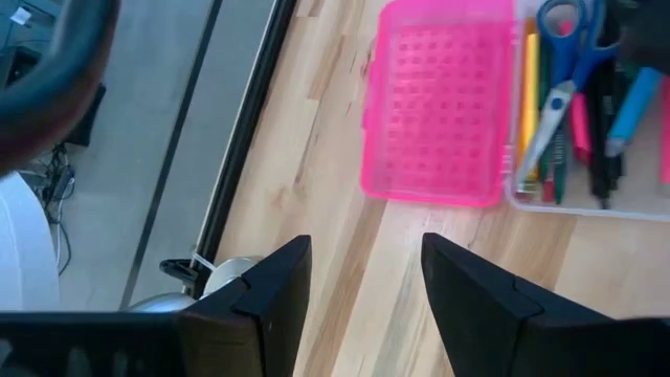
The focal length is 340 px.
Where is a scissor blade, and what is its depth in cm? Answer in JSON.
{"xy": [561, 93], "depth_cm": 29.0}
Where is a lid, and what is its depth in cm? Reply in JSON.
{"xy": [438, 100], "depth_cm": 35.9}
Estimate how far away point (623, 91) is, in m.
0.279
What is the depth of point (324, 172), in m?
0.426
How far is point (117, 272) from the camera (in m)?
1.951
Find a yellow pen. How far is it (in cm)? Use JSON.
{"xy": [531, 61], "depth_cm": 30.8}
